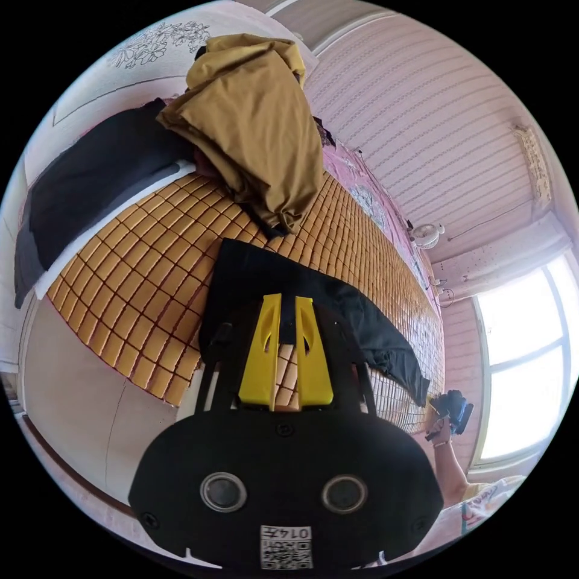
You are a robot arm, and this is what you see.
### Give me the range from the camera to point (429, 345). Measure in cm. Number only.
76.8

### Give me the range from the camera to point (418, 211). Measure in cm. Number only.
148.7

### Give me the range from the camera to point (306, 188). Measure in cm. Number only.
29.9

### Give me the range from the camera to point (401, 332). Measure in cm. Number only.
55.4

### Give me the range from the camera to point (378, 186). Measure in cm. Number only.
118.3

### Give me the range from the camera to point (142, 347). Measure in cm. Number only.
15.0

